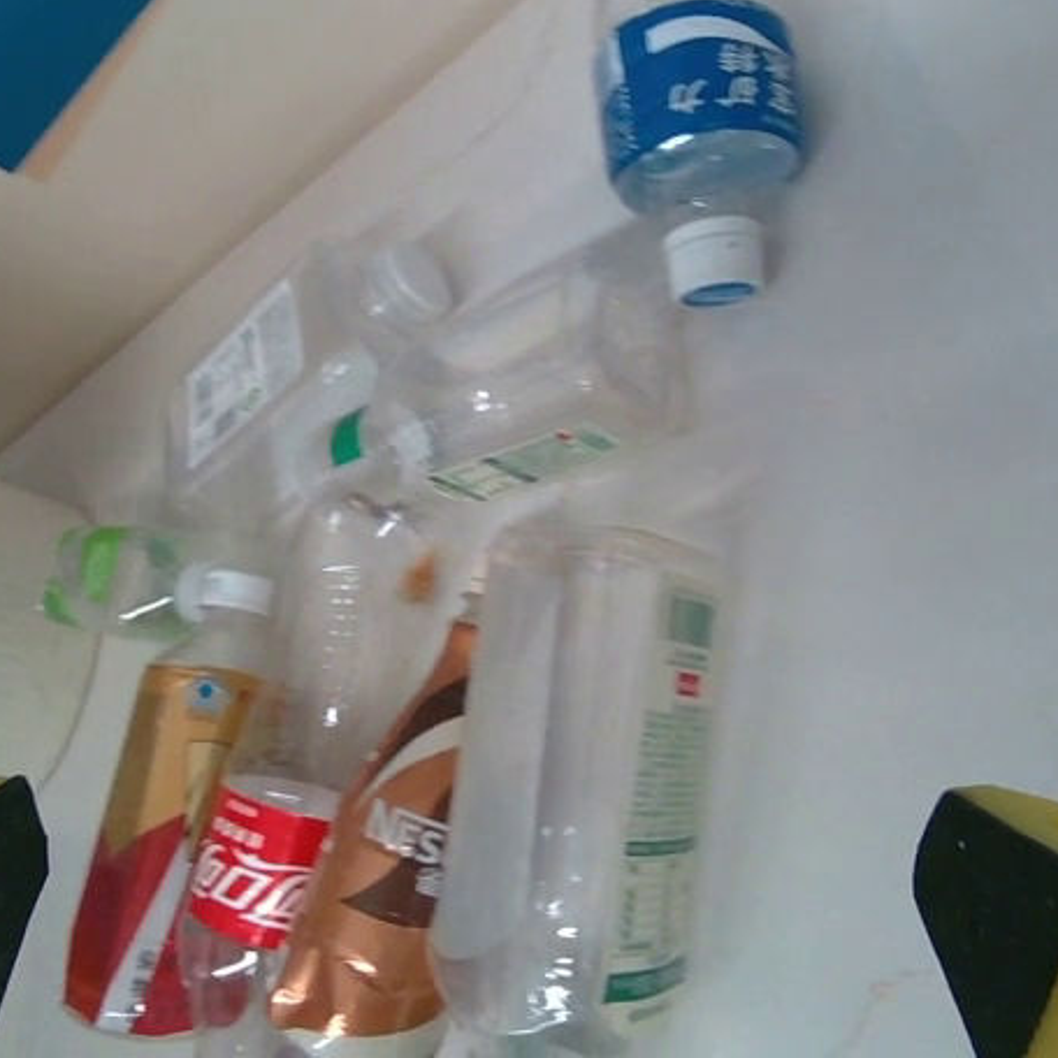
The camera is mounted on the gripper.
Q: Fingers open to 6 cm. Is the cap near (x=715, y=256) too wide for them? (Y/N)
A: N.
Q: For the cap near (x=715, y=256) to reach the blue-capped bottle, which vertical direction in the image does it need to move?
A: Up.
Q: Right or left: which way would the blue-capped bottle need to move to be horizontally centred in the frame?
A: Left.
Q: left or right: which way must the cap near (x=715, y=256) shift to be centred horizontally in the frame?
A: Left.
